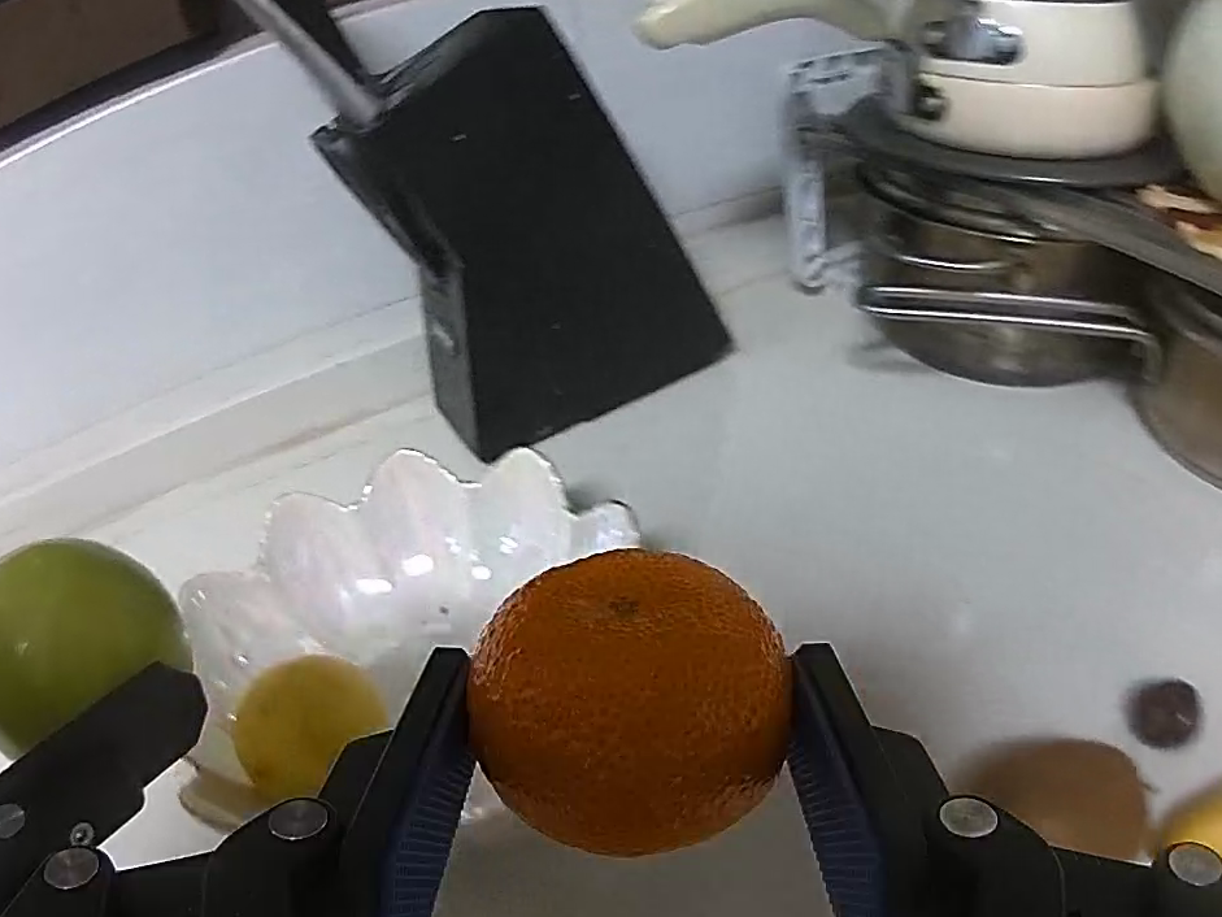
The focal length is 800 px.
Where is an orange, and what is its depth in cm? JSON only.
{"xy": [627, 695], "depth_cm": 9.8}
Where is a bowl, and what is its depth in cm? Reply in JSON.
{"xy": [404, 572], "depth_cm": 34.5}
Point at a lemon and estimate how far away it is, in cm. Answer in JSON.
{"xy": [295, 718], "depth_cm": 24.4}
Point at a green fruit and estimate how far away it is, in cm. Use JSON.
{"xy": [65, 618], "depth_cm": 11.5}
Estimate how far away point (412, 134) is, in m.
0.333
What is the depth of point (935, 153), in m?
0.385
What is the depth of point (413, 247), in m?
0.381
